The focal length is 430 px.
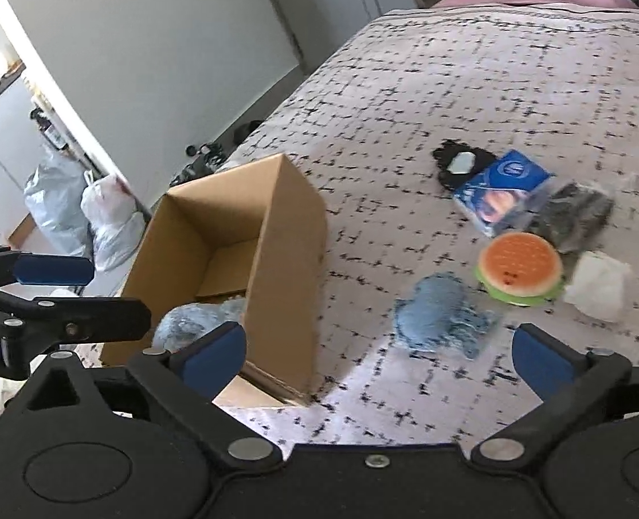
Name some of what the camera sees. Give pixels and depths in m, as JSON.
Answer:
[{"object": "flat blue cloth", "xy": [440, 315], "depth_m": 0.287}]

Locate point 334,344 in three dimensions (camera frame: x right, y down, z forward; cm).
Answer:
(1.2, 7.0, 34.6)

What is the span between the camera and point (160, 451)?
0.188ft

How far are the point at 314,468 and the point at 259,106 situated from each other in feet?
5.742

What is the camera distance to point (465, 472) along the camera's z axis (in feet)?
0.173

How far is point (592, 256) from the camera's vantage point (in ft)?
0.793

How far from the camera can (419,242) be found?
363mm

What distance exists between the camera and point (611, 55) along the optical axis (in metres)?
0.392

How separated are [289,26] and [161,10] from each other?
1.946 feet

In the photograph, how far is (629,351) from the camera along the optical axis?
0.716 feet

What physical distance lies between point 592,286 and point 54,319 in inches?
11.42

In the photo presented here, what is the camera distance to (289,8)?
1541 mm

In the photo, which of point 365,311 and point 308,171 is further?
point 308,171

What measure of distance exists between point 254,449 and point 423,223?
0.338 meters

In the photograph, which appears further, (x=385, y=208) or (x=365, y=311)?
(x=385, y=208)

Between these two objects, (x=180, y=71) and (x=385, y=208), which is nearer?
(x=385, y=208)

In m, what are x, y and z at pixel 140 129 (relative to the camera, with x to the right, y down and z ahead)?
(-0.636, -0.435, 1.353)

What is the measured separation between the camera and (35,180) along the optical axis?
1.292m
